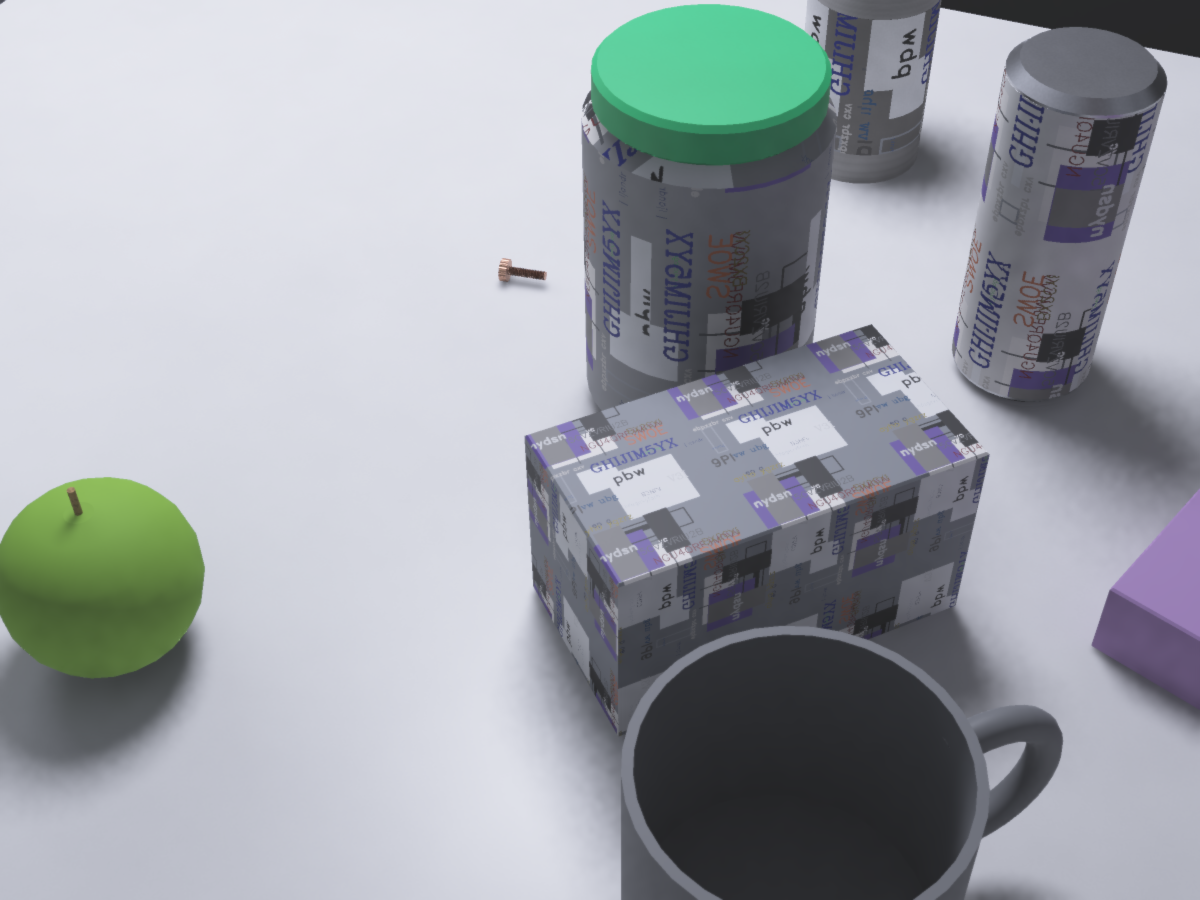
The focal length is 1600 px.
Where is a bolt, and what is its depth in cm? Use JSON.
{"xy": [516, 271], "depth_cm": 66.4}
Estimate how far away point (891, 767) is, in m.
0.45
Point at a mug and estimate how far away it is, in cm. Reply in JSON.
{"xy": [815, 774], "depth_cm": 47.4}
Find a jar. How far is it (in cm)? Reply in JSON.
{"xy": [702, 196], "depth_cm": 50.9}
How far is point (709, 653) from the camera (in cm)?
42.7
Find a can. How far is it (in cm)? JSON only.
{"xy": [1055, 209], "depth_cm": 54.6}
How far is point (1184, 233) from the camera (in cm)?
68.7
